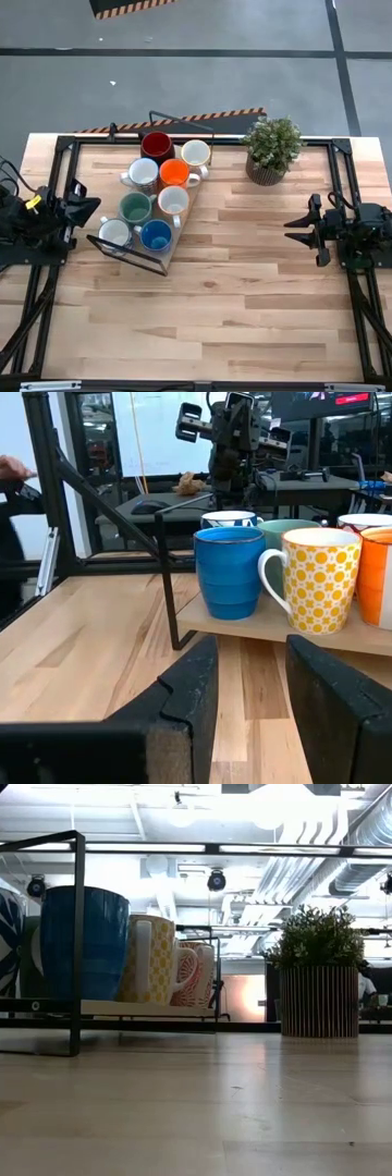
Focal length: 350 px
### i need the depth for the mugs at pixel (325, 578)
roughly 35.2 cm

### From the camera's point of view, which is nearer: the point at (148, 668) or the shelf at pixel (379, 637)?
the shelf at pixel (379, 637)

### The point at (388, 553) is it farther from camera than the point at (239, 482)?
nope

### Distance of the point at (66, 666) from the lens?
roughly 45.0 cm

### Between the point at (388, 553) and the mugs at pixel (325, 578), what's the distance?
roughly 6.8 cm

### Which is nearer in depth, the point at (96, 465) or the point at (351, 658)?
the point at (351, 658)

